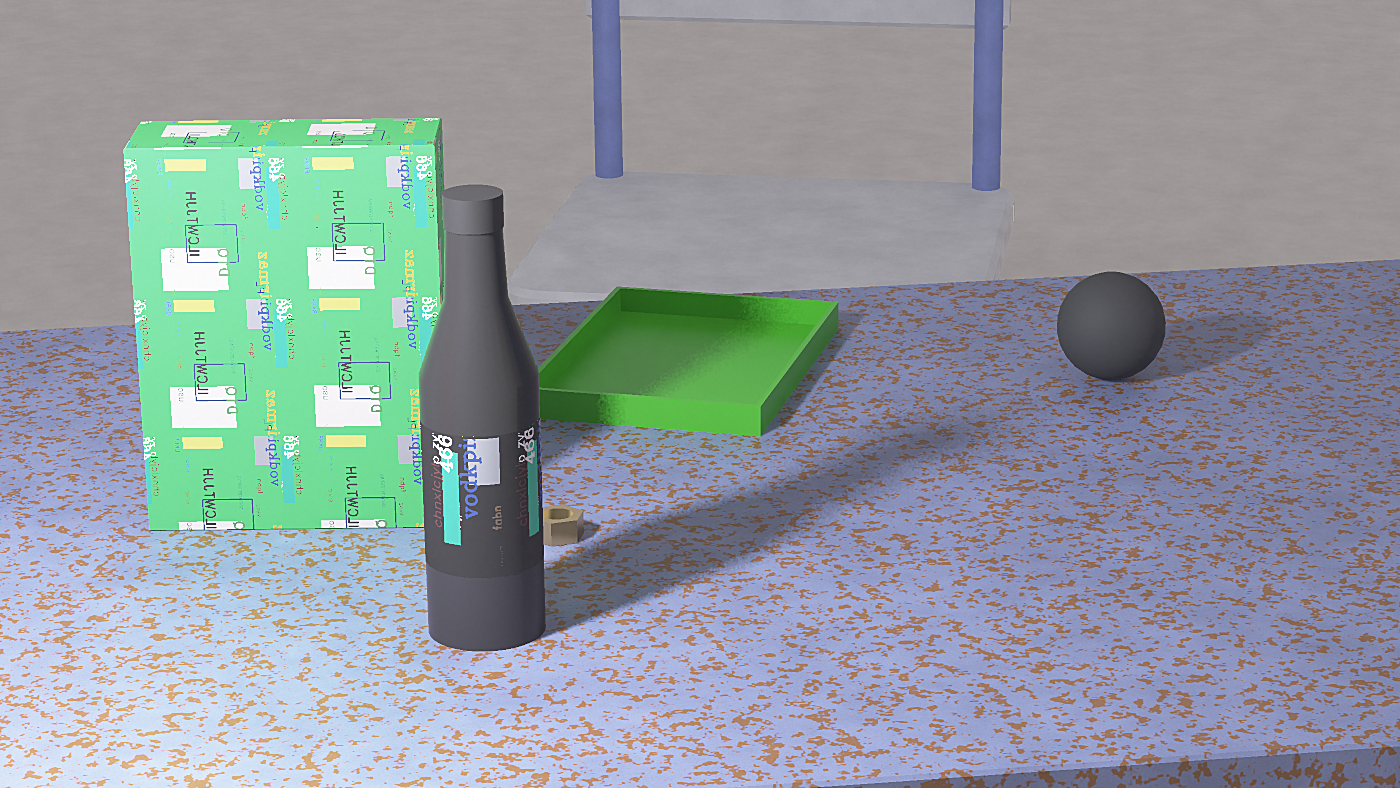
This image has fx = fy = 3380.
Prompt: How wide must the gripper open to fit around the bottle? Say it as you would aloud.
Response: Six centimetres

Prompt: Actual length of the bottle, please. Say it as you would aloud.
Response: Twenty-four centimetres

Prompt: hey which is further back, the box or the tray
Response: The tray

Prompt: Measure the straight-line distance from the nut @ (x=562, y=525) to the bottle @ (x=480, y=444). Say it as you would aloud.
Response: Eighteen centimetres

